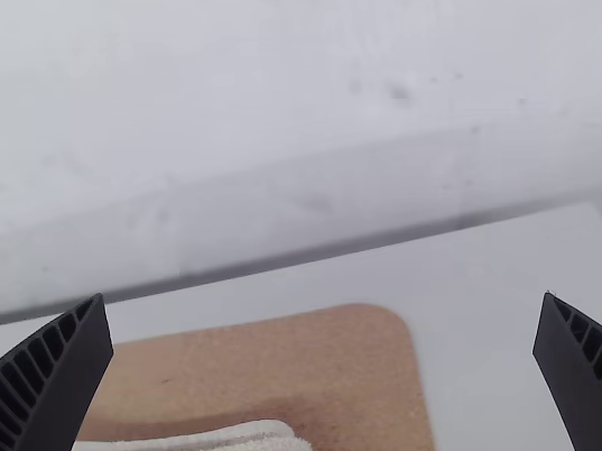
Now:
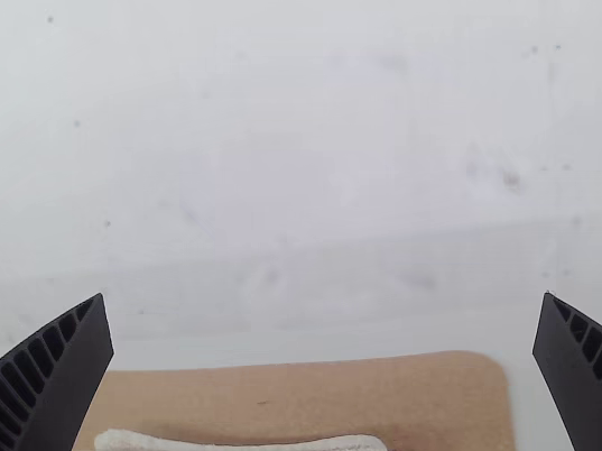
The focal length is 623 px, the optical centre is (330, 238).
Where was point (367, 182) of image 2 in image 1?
[247, 112]
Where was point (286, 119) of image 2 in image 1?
[158, 59]
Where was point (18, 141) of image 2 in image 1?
out of view
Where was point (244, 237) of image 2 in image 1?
[131, 181]
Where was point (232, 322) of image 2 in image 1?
[131, 266]
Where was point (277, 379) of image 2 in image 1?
[175, 352]
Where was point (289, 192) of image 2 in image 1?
[169, 131]
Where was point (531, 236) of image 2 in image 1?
[427, 148]
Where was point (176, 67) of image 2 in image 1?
[44, 24]
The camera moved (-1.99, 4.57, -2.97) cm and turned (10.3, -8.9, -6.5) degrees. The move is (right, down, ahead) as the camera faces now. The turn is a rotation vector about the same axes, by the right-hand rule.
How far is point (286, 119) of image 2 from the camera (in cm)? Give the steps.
Same point in image 1: (158, 59)
Lens distortion: too large to triangulate
Estimated depth ≈ 71.7 cm
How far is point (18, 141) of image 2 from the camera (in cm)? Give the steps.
Same point in image 1: out of view, so can't triangulate
Estimated depth ≈ 77.5 cm
